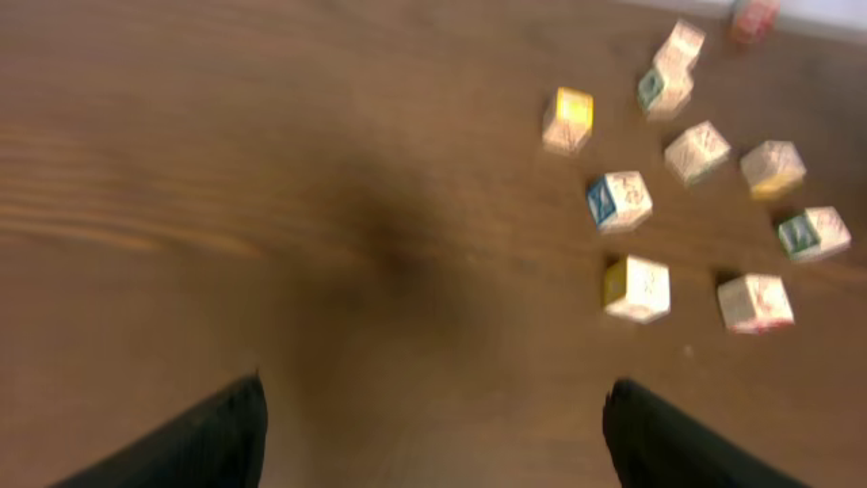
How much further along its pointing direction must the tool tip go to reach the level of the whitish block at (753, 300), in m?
0.18 meters
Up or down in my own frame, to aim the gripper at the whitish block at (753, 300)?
down
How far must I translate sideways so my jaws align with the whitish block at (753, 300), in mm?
217 millimeters to the right
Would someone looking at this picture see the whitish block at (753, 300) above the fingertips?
yes
